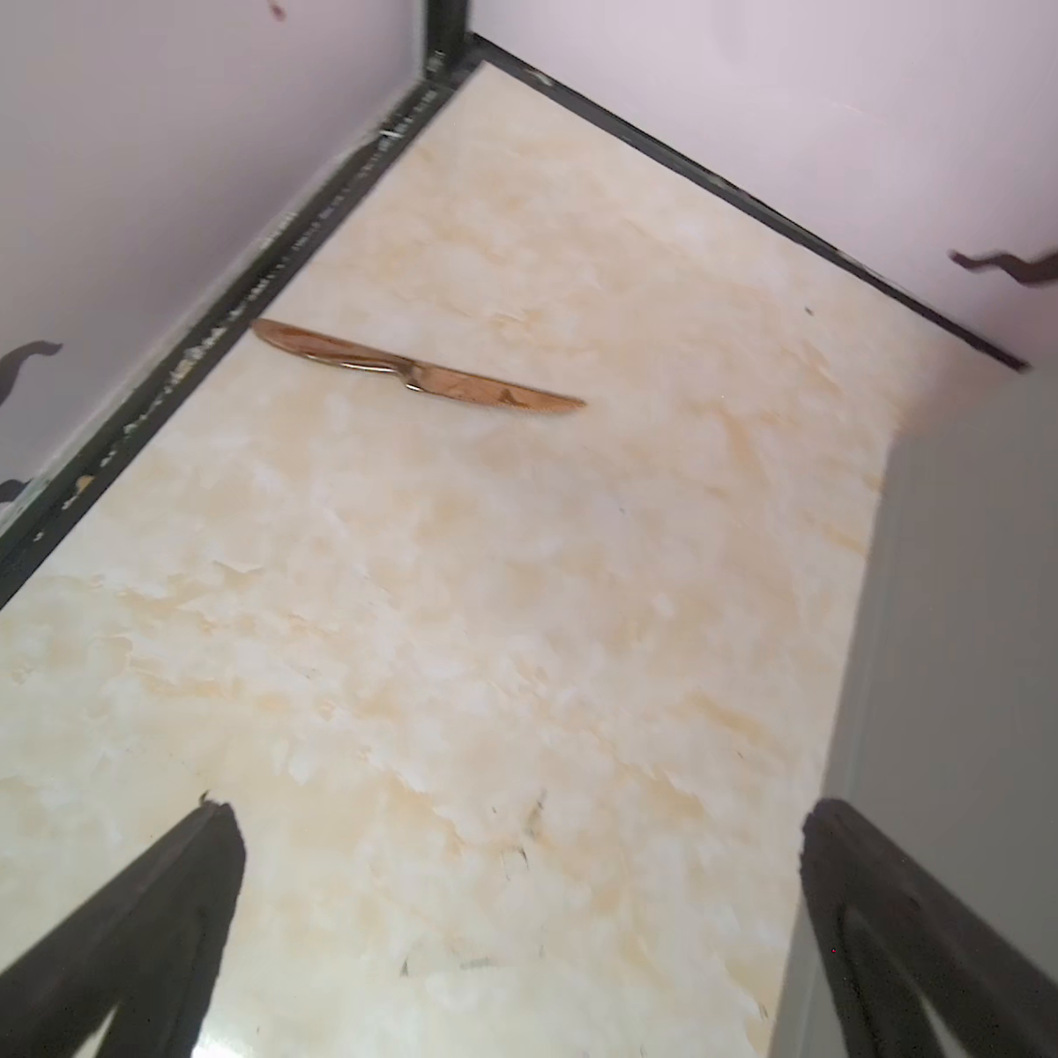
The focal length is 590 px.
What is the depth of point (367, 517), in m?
0.348
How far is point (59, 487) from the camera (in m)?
0.375
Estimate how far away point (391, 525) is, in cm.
34.9
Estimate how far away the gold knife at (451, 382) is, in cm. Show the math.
True span ≈ 20.4 cm
Endpoints: (254, 332), (565, 412)
Span in the image = √((565 - 254)² + (412 - 332)²) = 321 px
Distance = focal length × true span / span in the image = 590 × 20.4 / 321 = 37.5 cm
